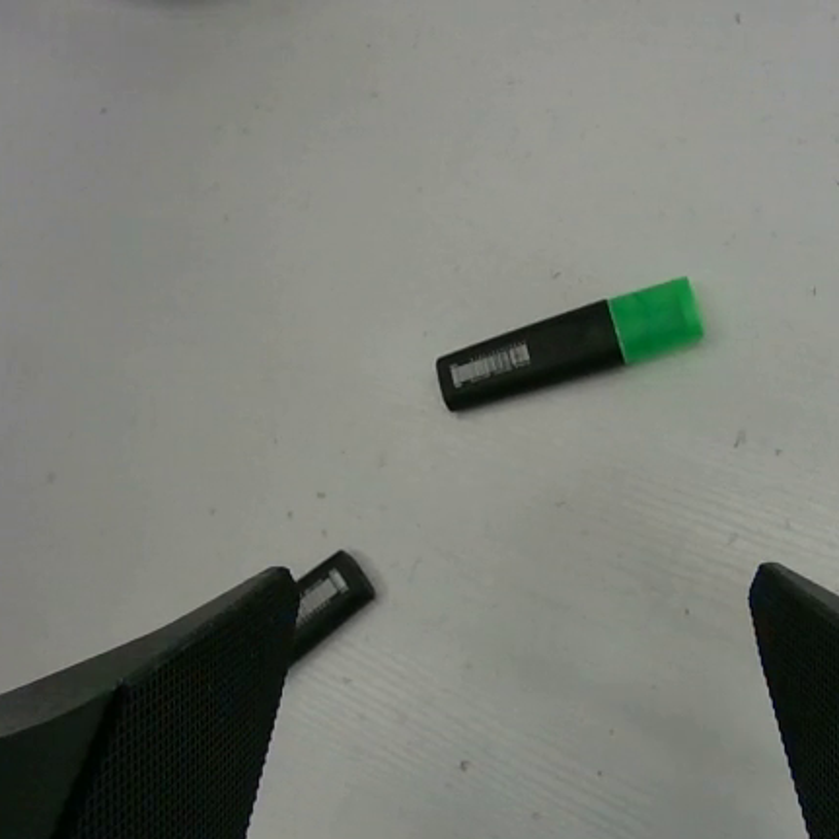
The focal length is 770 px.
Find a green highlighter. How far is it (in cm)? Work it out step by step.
Position in the image: (639, 326)
Endpoints: (440, 381), (695, 310)
Size in the image = sqrt((695 - 440)**2 + (381 - 310)**2) = 265 px
Physical size ~ 10.2 cm
Depth = focal length * physical size / size in the image = 770 * 10.2 / 265 = 29.6 cm
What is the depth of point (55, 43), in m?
0.40
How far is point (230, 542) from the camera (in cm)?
32.3
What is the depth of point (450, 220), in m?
0.33
